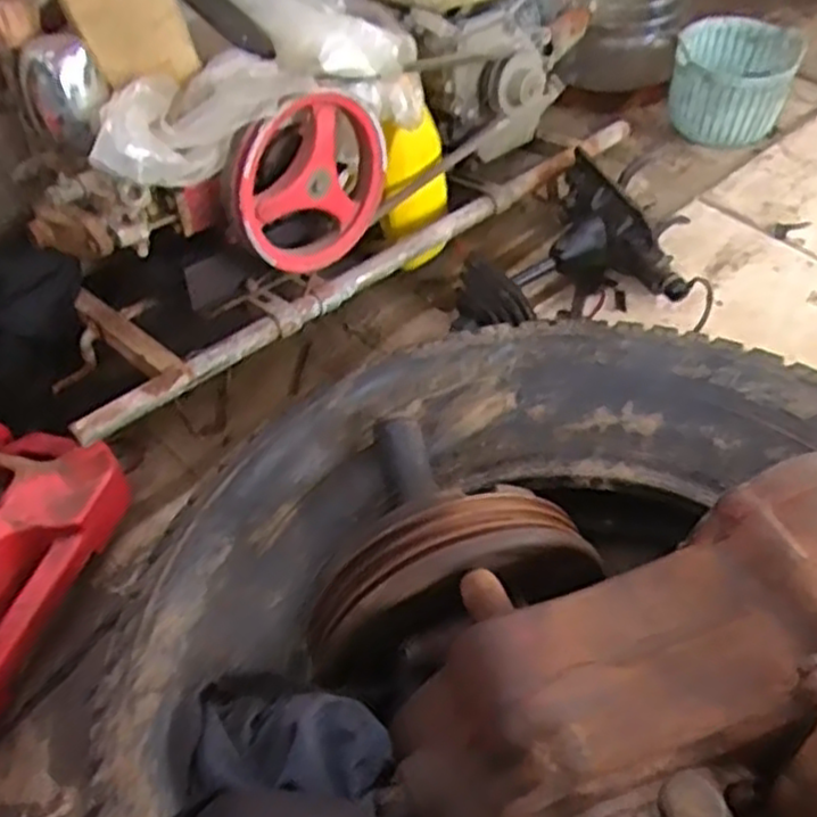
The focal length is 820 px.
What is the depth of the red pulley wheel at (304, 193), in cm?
85.5
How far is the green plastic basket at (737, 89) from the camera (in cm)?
126.3
